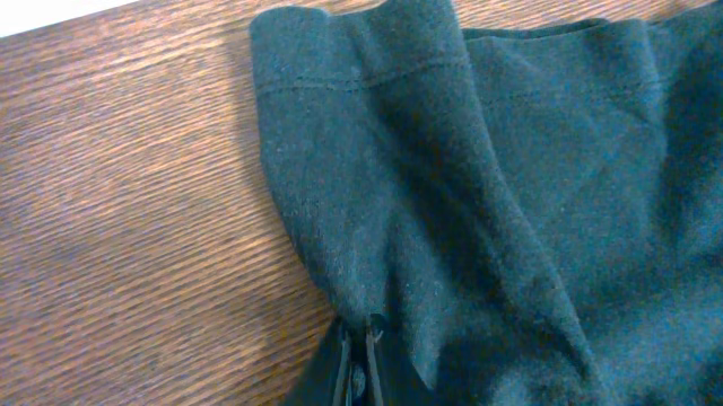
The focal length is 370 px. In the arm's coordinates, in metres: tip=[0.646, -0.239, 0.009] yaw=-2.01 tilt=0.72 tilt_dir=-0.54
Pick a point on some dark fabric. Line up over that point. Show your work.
Dark fabric: pixel (493, 159)
Where the gripper would land: (356, 330)
Offset right in the image ≈ 0.041 m
Offset up in the image ≈ 0.050 m
Image right, in the arm's axes = (cos(yaw), sin(yaw)) = (cos(-2.01), sin(-2.01)) = (-0.425, -0.905)
Image up, in the arm's axes = (-sin(yaw), cos(yaw)) = (0.905, -0.425)
Move = offset right × image right + offset up × image up = 0.041 × (-0.425, -0.905) + 0.050 × (0.905, -0.425) = (0.028, -0.058) m
New position = tip + move = (0.646, -0.239) + (0.028, -0.058) = (0.674, -0.297) m
Distance to move = √(0.028² + (-0.058)²) = 0.064 m
Lined up before moving (within 0.02 m)? 0.064 ≥ 0.02, so no
